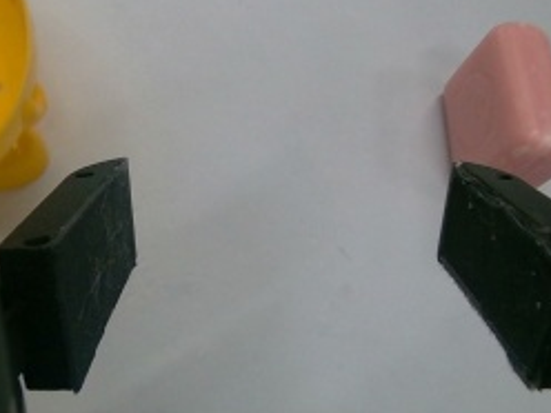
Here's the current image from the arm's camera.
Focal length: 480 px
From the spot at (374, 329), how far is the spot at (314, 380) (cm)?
3.3 centimeters
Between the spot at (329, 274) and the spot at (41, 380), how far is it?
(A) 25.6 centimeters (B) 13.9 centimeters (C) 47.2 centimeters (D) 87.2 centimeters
B
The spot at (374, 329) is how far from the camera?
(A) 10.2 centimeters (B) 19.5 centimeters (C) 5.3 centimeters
B
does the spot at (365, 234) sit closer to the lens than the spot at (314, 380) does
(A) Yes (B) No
B
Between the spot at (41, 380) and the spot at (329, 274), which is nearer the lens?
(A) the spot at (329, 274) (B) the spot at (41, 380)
B
